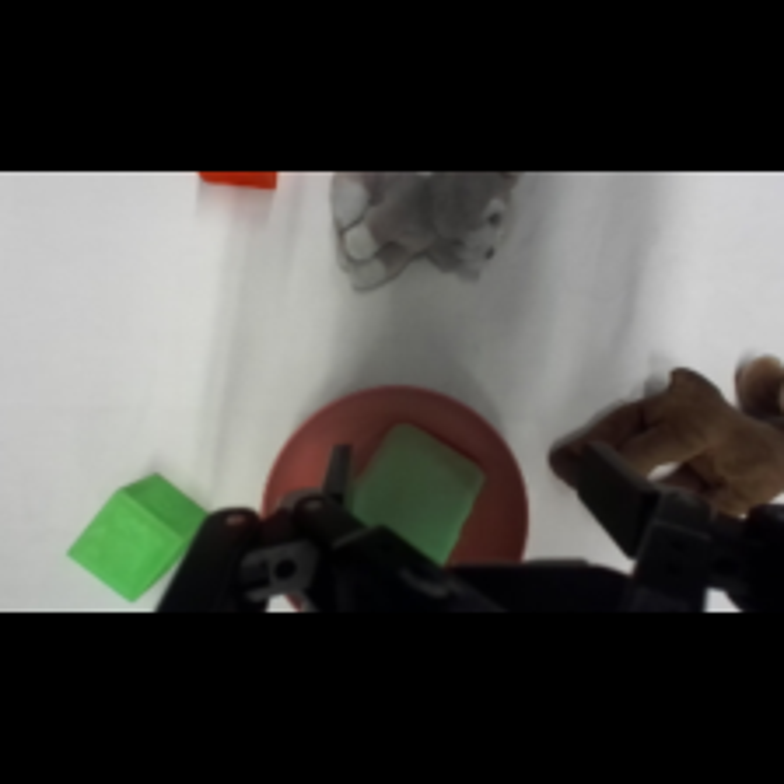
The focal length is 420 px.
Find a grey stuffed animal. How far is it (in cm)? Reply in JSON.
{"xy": [386, 222], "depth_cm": 27.8}
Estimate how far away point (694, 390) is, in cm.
29.4
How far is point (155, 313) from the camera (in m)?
0.330
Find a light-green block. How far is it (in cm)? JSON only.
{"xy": [145, 526], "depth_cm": 28.5}
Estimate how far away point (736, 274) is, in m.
0.340
